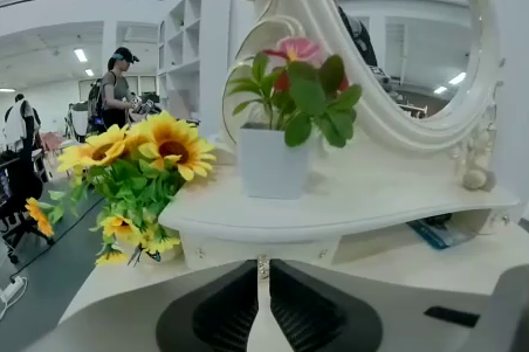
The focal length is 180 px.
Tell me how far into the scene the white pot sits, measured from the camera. 15.2 cm.
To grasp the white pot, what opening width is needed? 6.3 cm.
